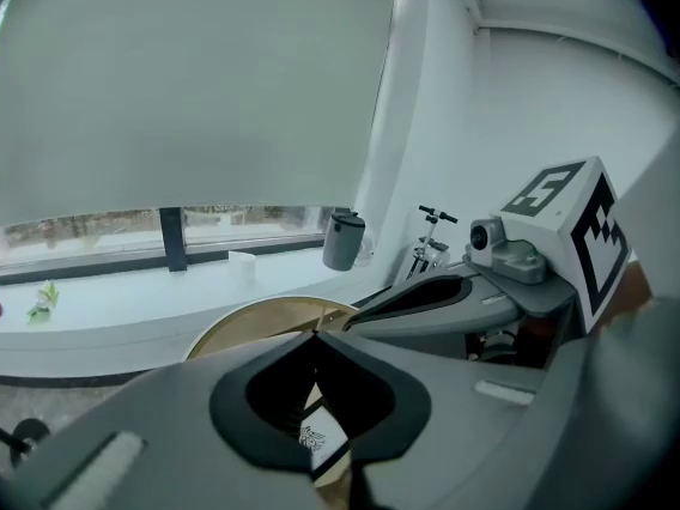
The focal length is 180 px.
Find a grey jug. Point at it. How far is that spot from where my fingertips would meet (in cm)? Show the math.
Where the fingertips would meet: pixel (329, 326), depth: about 11.0 cm
Grey jug: pixel (342, 240), depth: about 94.0 cm
Ahead = object depth - fingertip depth = 94.0 - 11.0 = 83.0 cm
Right of the fingertips: about 12.8 cm
Down from the fingertips: about -7.3 cm
Total distance = sqrt(ahead^2 + right^2 + down^2) = sqrt(83.0^2 + 12.8^2 + (-7.3)^2) = 84.3 cm
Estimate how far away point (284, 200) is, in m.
0.822
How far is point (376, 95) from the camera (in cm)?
83.7
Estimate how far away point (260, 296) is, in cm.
70.3
